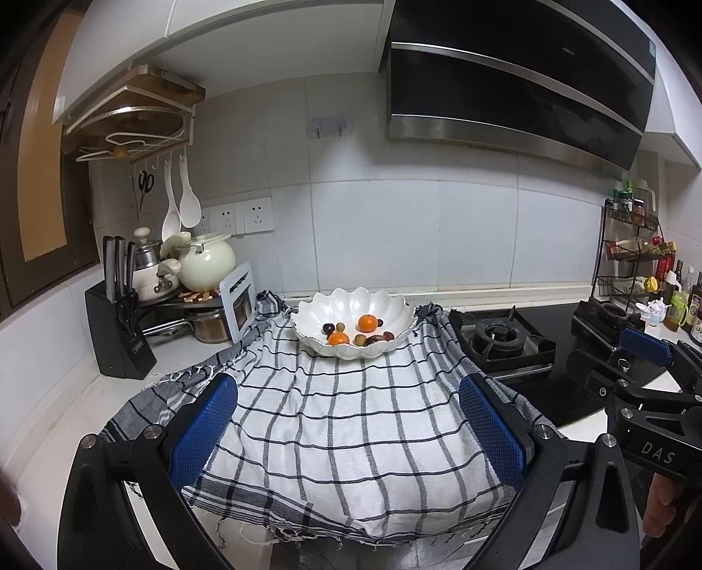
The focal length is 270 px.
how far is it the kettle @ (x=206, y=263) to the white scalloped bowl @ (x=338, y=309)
They're about 356 millimeters apart.
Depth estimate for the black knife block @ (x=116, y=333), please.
Somewhere near 416 millimeters.
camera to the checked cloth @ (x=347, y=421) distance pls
Estimated at 398 millimeters.
